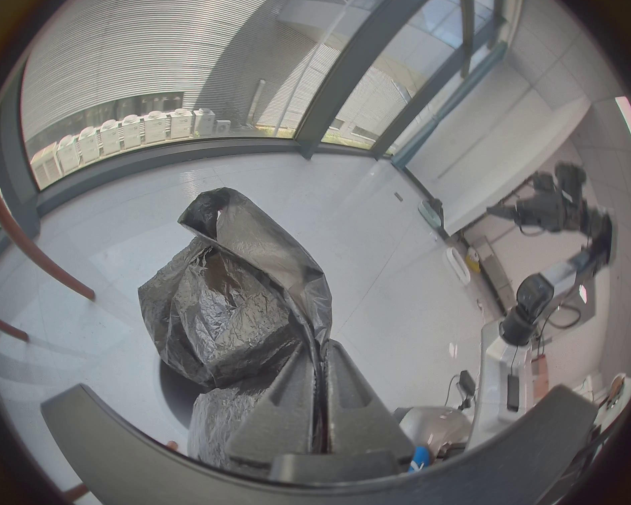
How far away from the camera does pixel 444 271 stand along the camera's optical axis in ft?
4.448

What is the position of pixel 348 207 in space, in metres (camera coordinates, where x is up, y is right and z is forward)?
(0.280, 0.203, 1.048)

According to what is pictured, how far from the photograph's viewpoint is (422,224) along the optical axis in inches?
64.31

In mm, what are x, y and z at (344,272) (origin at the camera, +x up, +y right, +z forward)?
(-87, 126, 751)

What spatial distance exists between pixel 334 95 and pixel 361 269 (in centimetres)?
98.1

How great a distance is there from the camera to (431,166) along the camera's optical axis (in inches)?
89.62

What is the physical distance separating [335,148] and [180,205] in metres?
1.287

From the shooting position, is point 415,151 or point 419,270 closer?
point 419,270

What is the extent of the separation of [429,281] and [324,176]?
3.417ft

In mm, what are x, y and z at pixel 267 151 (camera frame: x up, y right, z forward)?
(588, -279, 910)

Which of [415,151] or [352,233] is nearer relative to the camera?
[352,233]

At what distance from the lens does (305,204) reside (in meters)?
0.855

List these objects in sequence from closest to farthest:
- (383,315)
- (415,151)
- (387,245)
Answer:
(383,315)
(387,245)
(415,151)

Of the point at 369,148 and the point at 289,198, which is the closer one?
the point at 289,198

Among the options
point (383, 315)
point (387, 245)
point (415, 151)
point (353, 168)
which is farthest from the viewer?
point (415, 151)

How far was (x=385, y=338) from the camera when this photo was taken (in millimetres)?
653

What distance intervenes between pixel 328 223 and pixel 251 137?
2.156 feet

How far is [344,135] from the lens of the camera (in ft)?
4.575

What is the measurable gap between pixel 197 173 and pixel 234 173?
169 millimetres

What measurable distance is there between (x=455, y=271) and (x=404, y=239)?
915mm

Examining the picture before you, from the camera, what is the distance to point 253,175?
782 mm

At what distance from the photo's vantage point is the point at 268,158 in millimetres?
910

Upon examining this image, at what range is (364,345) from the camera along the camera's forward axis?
0.596 metres
